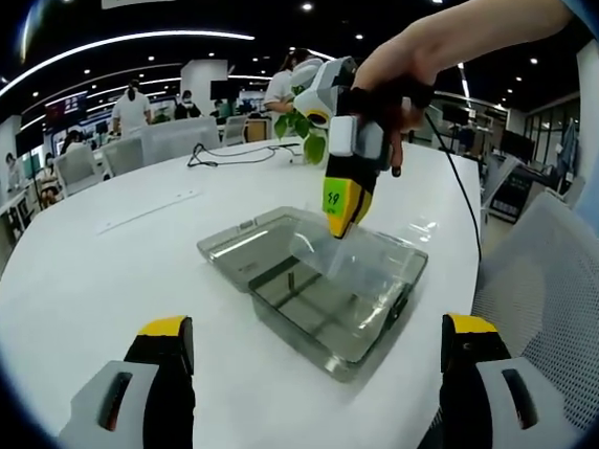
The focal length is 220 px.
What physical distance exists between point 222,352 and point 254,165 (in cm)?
63.9

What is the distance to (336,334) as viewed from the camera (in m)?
0.19

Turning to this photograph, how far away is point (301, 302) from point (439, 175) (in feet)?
2.55

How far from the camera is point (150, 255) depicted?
0.925 ft

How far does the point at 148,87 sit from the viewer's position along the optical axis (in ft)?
13.04

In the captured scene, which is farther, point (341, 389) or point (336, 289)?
point (336, 289)

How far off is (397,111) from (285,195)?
0.34 m

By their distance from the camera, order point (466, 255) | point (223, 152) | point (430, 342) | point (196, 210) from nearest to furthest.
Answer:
1. point (430, 342)
2. point (466, 255)
3. point (196, 210)
4. point (223, 152)

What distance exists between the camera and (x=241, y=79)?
15.618 ft

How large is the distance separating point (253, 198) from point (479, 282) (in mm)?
458

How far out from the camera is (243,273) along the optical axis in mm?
222

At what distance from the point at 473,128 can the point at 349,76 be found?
5115mm

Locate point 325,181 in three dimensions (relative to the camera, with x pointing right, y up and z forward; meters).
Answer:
(0.020, 0.035, 0.175)

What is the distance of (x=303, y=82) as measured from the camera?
203 millimetres

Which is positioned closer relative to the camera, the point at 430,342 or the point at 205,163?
the point at 430,342

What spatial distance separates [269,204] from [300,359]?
1.069 feet

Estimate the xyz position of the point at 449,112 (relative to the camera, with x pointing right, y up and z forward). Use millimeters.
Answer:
(3103, 2362, 3397)

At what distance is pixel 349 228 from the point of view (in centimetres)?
18.0

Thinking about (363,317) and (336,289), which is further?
(336,289)

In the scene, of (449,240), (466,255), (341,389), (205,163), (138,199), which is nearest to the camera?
(341,389)

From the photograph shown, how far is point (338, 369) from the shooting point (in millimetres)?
154

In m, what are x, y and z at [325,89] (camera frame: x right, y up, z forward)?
(0.022, 0.126, 0.178)

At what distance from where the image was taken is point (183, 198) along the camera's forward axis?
476 millimetres
